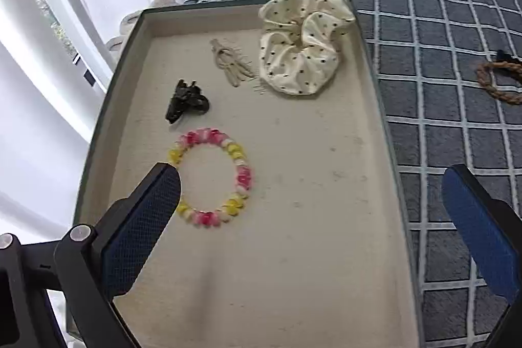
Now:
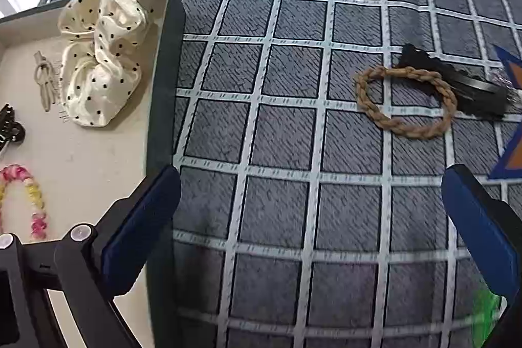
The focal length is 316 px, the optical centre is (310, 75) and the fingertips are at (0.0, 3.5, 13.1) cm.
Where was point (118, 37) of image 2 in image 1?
[339, 26]
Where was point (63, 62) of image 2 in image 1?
[263, 46]
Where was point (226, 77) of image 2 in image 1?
[395, 65]
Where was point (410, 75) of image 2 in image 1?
[505, 67]
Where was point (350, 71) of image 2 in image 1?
[470, 65]
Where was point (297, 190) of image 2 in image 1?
[456, 132]
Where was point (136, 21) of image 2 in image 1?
[352, 17]
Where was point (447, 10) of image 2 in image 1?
[515, 31]
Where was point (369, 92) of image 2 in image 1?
[484, 76]
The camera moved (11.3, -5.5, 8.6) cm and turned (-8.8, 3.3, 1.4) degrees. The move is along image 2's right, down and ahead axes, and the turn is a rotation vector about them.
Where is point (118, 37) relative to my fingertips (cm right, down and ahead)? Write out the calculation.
In image 1: (339, 26)
Lens distortion: too large to triangulate
Depth by eye ≈ 15.2 cm
Right of the camera ≈ -10.7 cm
Down from the camera ≈ -2.1 cm
From the fingertips = (right, down, depth) - fingertips = (-10.7, -2.1, 15.2) - (0.0, 3.5, 13.1) = (-10.7, -5.6, 2.1) cm
Between the fingers? no
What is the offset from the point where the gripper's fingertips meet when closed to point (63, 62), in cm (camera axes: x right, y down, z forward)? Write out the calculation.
In image 1: (263, 46)
Lens distortion: too large to triangulate
Depth by eye ≈ 16.6 cm
Right of the camera ≈ -16.8 cm
Down from the camera ≈ -0.9 cm
From the fingertips = (right, down, depth) - fingertips = (-16.8, -0.9, 16.6) - (0.0, 3.5, 13.1) = (-16.8, -4.4, 3.5) cm
Between the fingers? no
